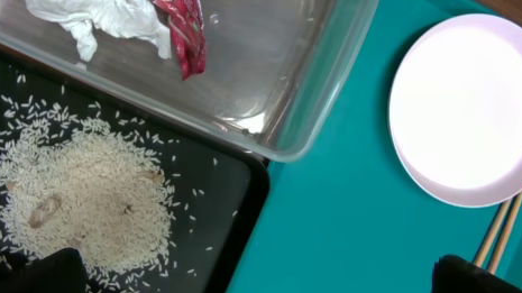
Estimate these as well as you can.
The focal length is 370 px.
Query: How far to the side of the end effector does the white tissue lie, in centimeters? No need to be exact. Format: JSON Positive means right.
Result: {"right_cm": -14}
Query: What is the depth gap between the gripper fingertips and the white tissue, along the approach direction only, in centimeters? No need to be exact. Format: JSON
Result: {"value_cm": 22}
